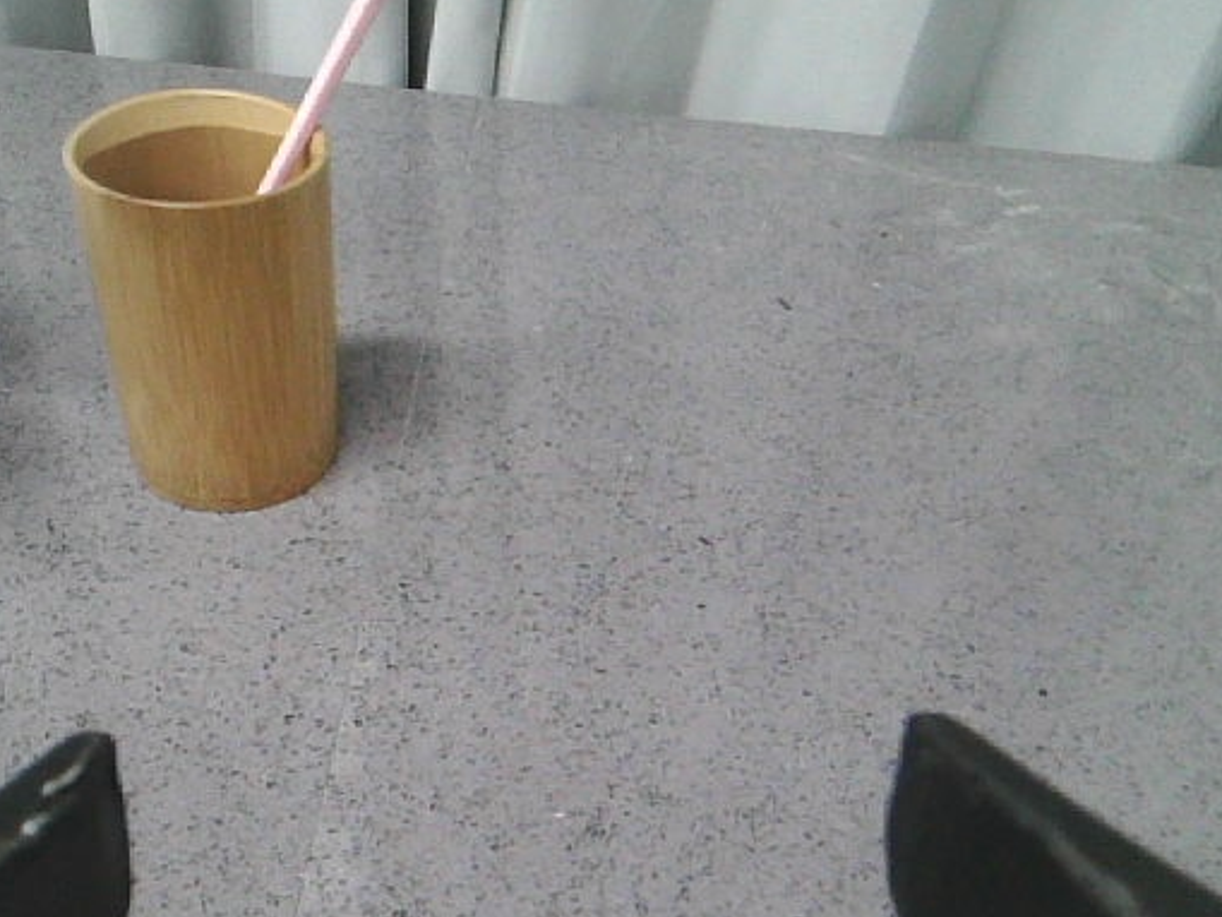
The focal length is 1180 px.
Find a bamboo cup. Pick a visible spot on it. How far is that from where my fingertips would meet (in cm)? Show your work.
Where the fingertips would meet: at (536, 812), depth ≈ 11.7 cm
Bamboo cup: at (212, 274), depth ≈ 36.6 cm
Forward = object depth − fingertip depth = 36.6 − 11.7 = 24.9 cm
Right of the fingertips ≈ -9.4 cm
Down from the fingertips ≈ -9.8 cm
Distance = √(forward² + right² + down²) = √(24.9² + (-9.4)² + (-9.8)²) = 28.4 cm
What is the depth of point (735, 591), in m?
0.429
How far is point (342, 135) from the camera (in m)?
0.661
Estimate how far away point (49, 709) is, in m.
0.372
